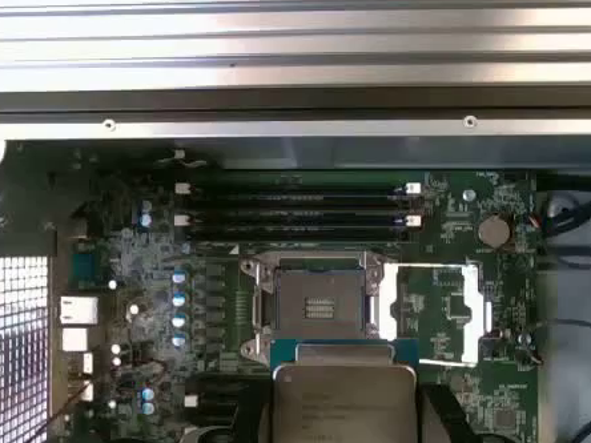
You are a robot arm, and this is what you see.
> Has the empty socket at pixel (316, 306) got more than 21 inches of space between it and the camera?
no
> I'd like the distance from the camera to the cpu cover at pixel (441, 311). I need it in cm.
Roughly 34.2 centimetres from the viewpoint.
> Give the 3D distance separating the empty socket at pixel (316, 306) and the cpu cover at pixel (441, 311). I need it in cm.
Around 8.2 centimetres, point to point.
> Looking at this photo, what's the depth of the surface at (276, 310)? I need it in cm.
Its depth is about 34.3 centimetres.
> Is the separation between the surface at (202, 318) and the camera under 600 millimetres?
yes
